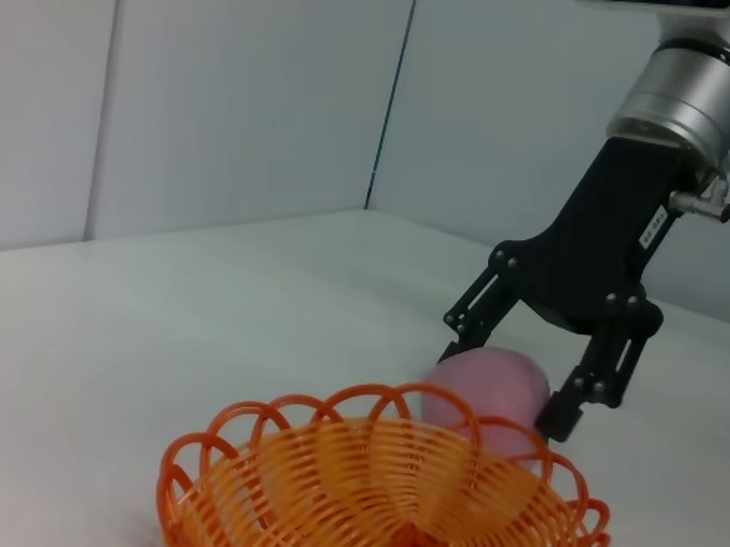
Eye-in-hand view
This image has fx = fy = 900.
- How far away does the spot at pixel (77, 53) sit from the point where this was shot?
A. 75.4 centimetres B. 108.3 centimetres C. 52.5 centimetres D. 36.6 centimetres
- C. 52.5 centimetres
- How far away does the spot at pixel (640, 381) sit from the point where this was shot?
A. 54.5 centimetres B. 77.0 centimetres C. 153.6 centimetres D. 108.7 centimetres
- A. 54.5 centimetres
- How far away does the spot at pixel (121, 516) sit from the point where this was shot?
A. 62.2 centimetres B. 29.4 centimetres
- B. 29.4 centimetres
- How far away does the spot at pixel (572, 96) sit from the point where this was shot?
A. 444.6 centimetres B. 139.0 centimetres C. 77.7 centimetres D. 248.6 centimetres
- C. 77.7 centimetres
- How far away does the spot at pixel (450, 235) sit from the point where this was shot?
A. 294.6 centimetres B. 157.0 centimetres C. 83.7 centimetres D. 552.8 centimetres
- C. 83.7 centimetres
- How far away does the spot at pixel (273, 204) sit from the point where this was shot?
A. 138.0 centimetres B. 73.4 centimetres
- B. 73.4 centimetres
